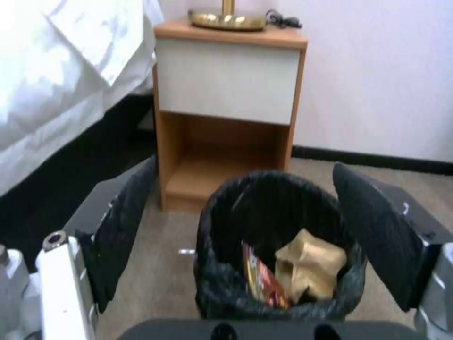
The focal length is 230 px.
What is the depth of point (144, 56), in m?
0.498
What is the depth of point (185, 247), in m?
0.690
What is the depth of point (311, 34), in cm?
89.6
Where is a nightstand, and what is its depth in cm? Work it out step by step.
Location: (227, 86)
Edge pixels: (155, 113), (295, 122)
Size in the image = √((295 - 155)² + (122 - 113)²) = 140 px
Physical size ≈ 39.3 cm
Distance from the camera = focal length × physical size / size in the image = 230 × 39.3 / 140 = 64.6 cm
